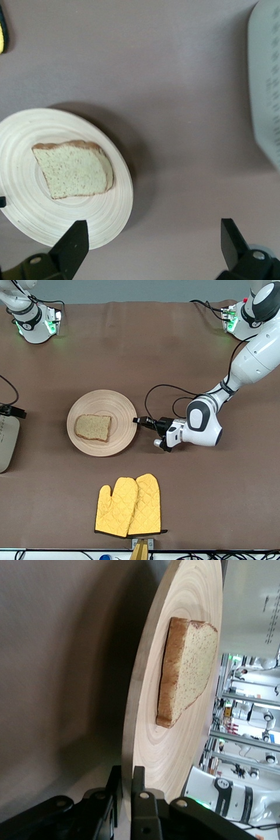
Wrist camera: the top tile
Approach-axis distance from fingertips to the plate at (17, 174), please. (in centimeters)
Approx. 28.9 cm
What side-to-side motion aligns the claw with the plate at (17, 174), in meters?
Left by 0.295 m
